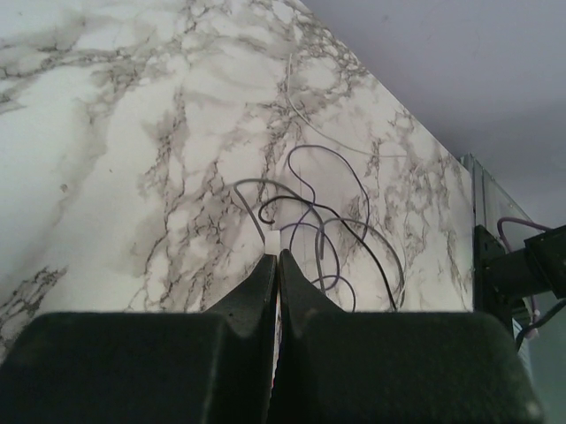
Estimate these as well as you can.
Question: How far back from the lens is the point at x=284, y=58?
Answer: Its depth is about 458 millimetres.

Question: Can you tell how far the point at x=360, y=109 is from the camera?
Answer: Looks like 518 millimetres.

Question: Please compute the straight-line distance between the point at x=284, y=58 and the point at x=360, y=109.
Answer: 138 millimetres or so.

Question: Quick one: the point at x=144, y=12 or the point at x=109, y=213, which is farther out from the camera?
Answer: It would be the point at x=144, y=12.

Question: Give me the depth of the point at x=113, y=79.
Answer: It's roughly 287 millimetres from the lens.

